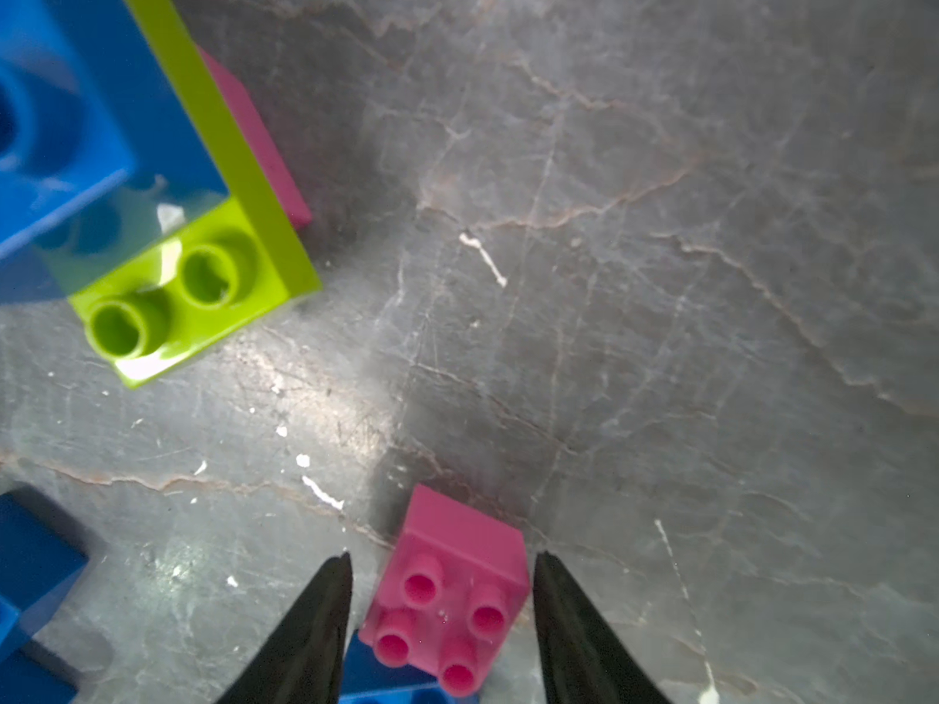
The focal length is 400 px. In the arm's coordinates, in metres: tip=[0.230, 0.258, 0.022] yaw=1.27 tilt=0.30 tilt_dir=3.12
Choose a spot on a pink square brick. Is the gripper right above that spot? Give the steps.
Pink square brick: pixel (452, 592)
Spot straight below the gripper: (447, 576)
Gap right in the image ≈ 0.002 m
Gap up in the image ≈ 0.003 m
Image right, in the arm's axes = (cos(yaw), sin(yaw)) = (cos(1.27), sin(1.27)) = (0.296, 0.955)
Image up, in the arm's axes = (-sin(yaw), cos(yaw)) = (-0.955, 0.296)
Move = gap right × image right + gap up × image up = 0.002 × (0.296, 0.955) + 0.003 × (-0.955, 0.296) = (-0.002, 0.003) m
Goal = tip + move = (0.230, 0.258) + (-0.002, 0.003) = (0.228, 0.261) m
Distance to move = √((-0.002)² + 0.003²) = 0.004 m
Lined up (within 0.02 m)? 0.004 < 0.02, so yes
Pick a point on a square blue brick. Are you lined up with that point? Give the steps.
Square blue brick: pixel (10, 199)
Spot straight below the gripper: (447, 576)
Gap right in the image ≈ -0.041 m
Gap up in the image ≈ 0.073 m
Image right, in the arm's axes = (cos(yaw), sin(yaw)) = (cos(1.27), sin(1.27)) = (0.296, 0.955)
Image up, in the arm's axes = (-sin(yaw), cos(yaw)) = (-0.955, 0.296)
Move = gap right × image right + gap up × image up = -0.041 × (0.296, 0.955) + 0.073 × (-0.955, 0.296) = (-0.082, -0.018) m
Goal = tip + move = (0.230, 0.258) + (-0.082, -0.018) = (0.148, 0.240) m
Distance to move = √((-0.082)² + (-0.018)²) = 0.084 m
Lined up (within 0.02 m)? 0.084 ≥ 0.02, so no
